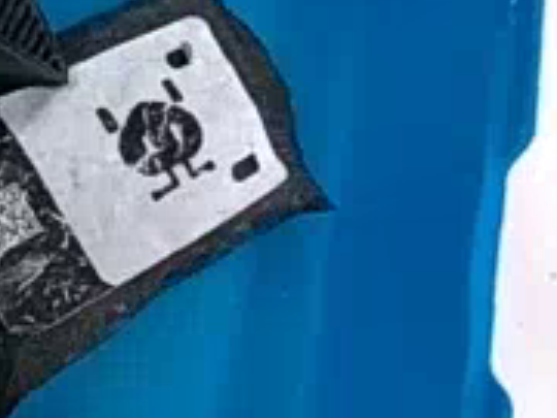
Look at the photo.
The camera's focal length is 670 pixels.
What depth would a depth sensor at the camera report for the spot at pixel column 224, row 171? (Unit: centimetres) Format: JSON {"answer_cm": 20}
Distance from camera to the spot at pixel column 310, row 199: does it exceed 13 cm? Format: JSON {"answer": true}
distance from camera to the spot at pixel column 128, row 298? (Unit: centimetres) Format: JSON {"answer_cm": 18}
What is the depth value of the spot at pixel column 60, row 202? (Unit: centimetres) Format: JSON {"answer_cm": 17}
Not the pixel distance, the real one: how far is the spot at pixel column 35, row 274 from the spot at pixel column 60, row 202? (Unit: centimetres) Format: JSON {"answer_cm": 2}
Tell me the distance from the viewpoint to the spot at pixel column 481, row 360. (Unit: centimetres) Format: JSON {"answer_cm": 22}
